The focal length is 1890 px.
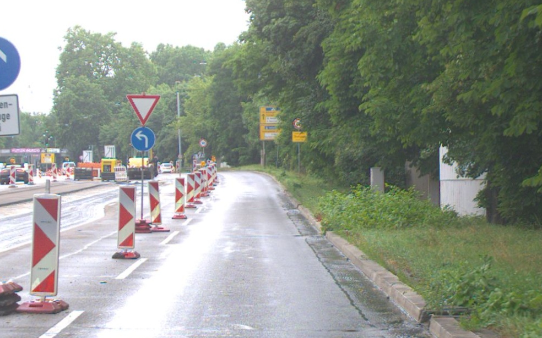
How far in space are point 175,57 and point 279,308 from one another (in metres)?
24.6

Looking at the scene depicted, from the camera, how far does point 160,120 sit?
45.5 m

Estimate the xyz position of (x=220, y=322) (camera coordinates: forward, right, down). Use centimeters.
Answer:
(1940, -52, 157)

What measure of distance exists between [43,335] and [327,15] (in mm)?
52473

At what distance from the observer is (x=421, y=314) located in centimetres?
2053

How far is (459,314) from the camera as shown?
18293 mm

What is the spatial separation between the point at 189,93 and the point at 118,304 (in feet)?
78.6

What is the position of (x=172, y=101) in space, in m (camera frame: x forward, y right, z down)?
(45.49, -2.38, -1.60)

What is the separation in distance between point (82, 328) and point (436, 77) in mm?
27179

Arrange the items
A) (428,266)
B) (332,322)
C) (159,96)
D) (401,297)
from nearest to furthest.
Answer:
1. (332,322)
2. (401,297)
3. (428,266)
4. (159,96)

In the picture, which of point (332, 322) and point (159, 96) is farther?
point (159, 96)

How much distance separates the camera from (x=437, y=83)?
44.3 m

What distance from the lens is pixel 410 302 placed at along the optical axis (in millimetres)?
22377

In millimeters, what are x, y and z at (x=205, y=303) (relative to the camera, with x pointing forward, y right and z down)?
(22050, -763, 1567)

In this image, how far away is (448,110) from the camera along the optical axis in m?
36.3

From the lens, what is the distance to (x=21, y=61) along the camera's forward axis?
19.9 metres

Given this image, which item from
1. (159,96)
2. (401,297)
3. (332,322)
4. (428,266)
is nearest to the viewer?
(332,322)

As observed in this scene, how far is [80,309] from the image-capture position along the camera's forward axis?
2022 centimetres

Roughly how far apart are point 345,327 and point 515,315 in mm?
2353

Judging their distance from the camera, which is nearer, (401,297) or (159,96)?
(401,297)

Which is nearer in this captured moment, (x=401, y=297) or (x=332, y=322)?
(x=332, y=322)

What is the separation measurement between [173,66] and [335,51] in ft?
81.4

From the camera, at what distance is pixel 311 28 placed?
68.8m
